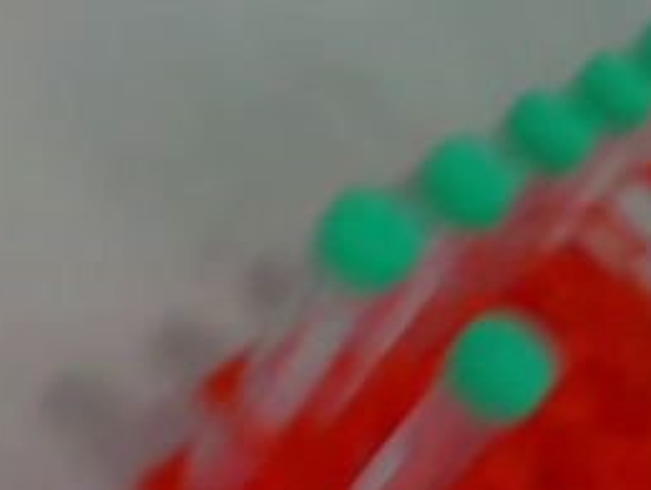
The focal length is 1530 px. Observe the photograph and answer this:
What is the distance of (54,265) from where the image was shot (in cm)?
43.0

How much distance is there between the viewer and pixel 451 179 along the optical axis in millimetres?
351

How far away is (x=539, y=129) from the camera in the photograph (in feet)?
1.248

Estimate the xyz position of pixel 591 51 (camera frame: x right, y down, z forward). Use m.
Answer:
(0.111, -0.081, 0.633)

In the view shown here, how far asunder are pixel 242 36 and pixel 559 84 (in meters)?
0.141

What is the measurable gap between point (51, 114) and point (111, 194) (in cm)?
3.3

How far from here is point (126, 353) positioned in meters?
0.420

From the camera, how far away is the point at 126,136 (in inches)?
18.73

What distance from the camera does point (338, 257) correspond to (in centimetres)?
31.1

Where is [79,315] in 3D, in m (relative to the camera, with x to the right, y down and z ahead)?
(-0.066, 0.019, 0.422)

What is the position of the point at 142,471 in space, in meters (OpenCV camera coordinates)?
(-0.046, 0.057, 0.398)

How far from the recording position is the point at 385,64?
561 mm

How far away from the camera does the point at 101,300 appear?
1.408 feet

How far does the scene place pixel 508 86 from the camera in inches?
23.16
